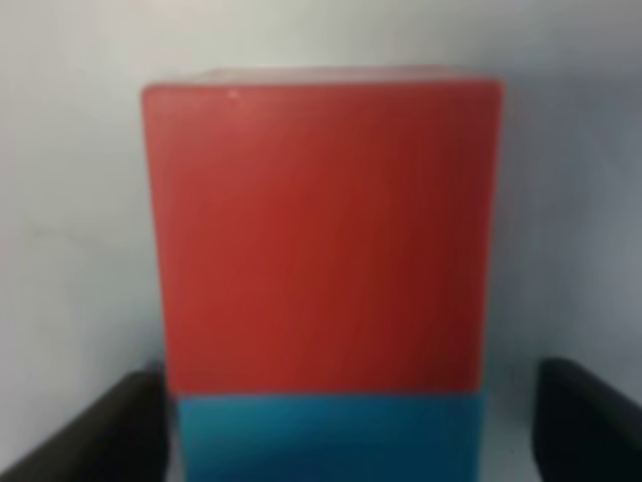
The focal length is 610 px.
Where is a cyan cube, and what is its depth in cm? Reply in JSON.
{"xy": [326, 437], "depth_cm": 9.2}
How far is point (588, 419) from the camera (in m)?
0.099
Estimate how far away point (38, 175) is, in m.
0.108
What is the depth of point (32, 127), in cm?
10.5
